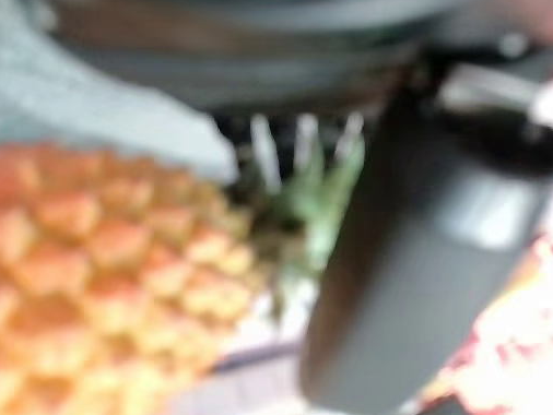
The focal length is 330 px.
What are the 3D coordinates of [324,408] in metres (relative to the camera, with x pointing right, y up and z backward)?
(0.015, -0.062, -0.099)

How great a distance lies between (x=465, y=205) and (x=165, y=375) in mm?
89

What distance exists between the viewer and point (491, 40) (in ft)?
0.15

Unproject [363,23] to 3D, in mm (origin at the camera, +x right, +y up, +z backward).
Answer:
(12, 26, -46)

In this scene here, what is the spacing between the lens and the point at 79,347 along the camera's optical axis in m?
0.06

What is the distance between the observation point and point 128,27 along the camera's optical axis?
0.168 ft

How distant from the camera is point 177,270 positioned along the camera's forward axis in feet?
0.32

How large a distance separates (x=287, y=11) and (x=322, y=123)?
0.266ft

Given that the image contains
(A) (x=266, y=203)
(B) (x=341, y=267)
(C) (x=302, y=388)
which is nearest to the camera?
(B) (x=341, y=267)

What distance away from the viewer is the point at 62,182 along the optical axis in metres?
0.09

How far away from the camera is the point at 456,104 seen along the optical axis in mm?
51

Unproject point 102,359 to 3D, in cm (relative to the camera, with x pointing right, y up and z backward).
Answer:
(-4.1, -3.6, -8.2)

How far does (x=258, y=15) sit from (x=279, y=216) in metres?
0.11

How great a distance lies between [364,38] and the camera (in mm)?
49

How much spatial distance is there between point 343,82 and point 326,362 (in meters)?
0.07

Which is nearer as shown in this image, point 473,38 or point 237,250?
point 473,38

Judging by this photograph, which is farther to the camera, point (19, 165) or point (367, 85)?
point (19, 165)

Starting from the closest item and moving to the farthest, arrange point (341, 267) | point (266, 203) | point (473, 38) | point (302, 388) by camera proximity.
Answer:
point (473, 38)
point (341, 267)
point (302, 388)
point (266, 203)

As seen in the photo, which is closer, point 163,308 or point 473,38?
point 473,38

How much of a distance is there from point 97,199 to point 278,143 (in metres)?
0.07

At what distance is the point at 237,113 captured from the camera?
8.3 centimetres

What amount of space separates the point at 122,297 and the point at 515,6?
0.09 metres

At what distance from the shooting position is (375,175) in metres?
0.06
